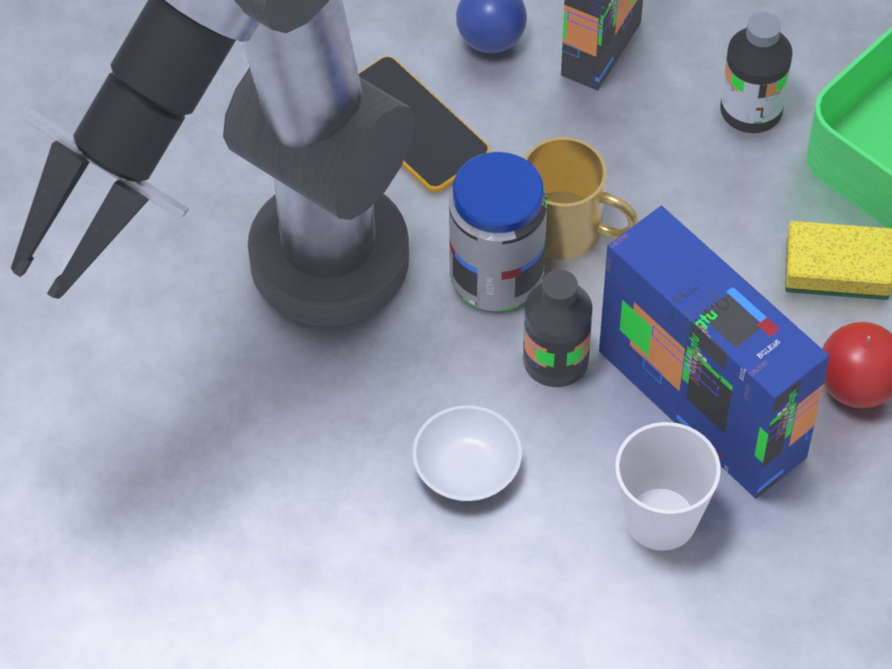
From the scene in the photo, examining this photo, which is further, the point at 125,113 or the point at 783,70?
the point at 783,70

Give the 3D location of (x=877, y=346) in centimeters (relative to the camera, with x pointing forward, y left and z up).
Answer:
(220.7, -36.5, -1.0)

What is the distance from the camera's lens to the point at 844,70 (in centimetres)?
235.7

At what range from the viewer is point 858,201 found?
7.740 feet

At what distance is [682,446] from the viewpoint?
2.159 m

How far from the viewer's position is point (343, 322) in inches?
90.41

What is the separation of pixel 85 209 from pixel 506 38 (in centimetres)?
42.0

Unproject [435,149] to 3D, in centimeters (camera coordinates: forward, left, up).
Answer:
(239.5, 0.9, 17.0)

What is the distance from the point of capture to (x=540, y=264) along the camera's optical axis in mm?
2280

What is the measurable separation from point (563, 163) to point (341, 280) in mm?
229

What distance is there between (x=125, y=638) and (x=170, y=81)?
1.745 ft

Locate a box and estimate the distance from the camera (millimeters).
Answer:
(710, 350), 2107 millimeters

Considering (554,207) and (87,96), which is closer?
(554,207)

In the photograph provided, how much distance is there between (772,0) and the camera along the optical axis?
2.497 m

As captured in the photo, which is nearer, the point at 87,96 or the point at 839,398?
the point at 839,398

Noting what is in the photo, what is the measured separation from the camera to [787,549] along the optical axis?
2181mm

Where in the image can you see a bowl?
(467,453)

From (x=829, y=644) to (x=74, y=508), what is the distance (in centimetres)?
64.0

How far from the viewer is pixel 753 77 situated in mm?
2344
